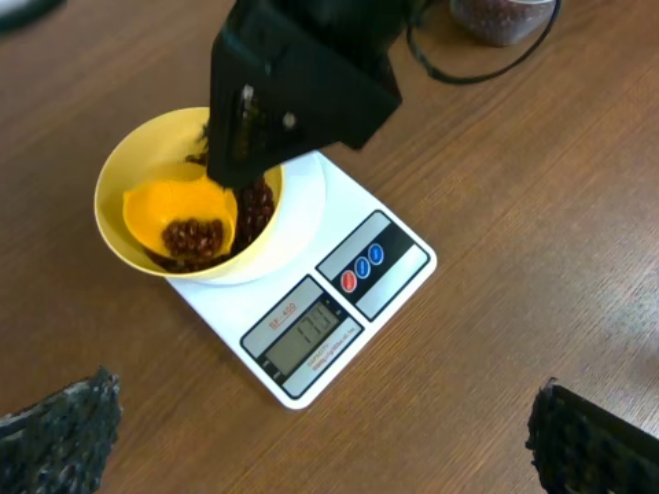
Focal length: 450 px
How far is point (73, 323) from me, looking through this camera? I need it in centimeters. Point (73, 323) sits about 33.2 centimetres away.
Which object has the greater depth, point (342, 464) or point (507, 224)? That's point (507, 224).
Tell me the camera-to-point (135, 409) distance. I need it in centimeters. Estimated at 30.6 centimetres.
